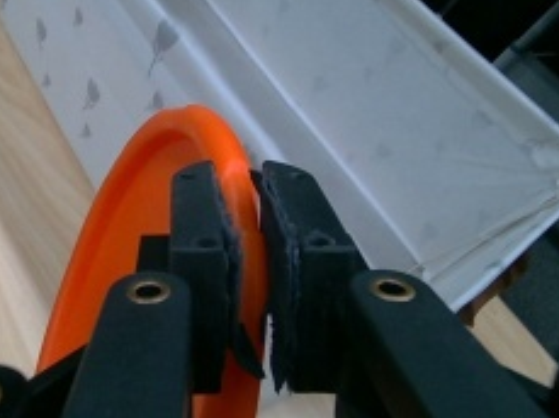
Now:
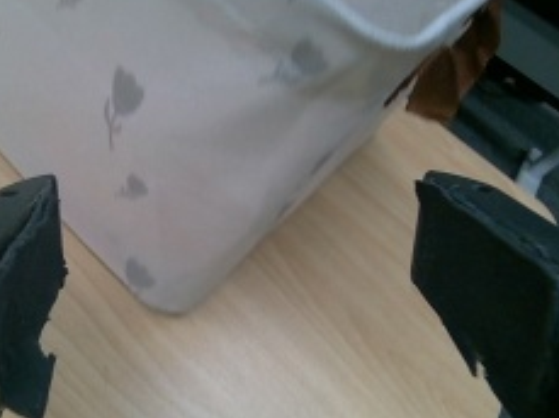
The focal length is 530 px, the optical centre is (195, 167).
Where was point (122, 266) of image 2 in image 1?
hidden
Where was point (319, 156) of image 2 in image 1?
hidden
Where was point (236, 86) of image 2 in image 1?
hidden
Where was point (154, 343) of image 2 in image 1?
out of view
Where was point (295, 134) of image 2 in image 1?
hidden
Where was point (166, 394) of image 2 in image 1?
out of view
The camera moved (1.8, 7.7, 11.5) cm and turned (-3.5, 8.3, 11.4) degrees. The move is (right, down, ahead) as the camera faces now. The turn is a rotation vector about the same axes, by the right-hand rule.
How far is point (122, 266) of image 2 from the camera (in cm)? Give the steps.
In image 1: hidden, so can't triangulate
Depth by eye ≈ 27.1 cm
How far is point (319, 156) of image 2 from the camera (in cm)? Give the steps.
In image 1: hidden, so can't triangulate
Depth by eye ≈ 18.8 cm
